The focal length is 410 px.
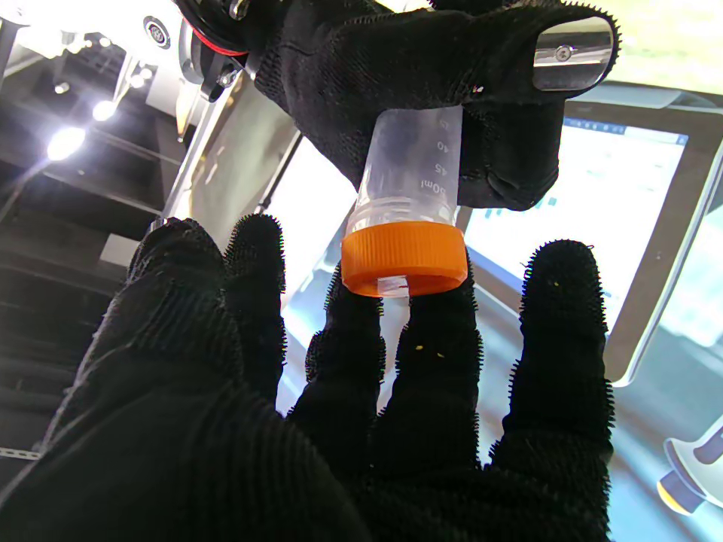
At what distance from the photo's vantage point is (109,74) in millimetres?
3731

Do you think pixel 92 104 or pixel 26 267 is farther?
pixel 92 104

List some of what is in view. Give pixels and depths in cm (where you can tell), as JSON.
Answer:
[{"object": "clear test tube", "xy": [411, 177]}, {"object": "orange cap", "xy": [402, 260], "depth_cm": 10.3}]

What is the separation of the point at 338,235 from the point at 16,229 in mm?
3529

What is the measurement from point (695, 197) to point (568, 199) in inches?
6.42

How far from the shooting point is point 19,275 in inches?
108.81

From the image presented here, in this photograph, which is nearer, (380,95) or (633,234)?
(380,95)

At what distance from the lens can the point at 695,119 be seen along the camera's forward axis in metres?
0.605

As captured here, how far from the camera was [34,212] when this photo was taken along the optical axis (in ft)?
11.213

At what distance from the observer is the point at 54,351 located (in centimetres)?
238.7

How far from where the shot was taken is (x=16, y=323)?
2.430m

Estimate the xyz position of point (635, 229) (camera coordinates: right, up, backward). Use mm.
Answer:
(380, 57, -615)

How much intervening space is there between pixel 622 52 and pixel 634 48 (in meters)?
0.021

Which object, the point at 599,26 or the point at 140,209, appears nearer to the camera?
the point at 599,26

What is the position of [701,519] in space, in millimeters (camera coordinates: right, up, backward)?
(360, -265, -471)

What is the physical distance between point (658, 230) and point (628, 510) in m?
0.356

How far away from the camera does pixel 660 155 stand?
62.2 cm

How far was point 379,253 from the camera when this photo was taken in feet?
0.345
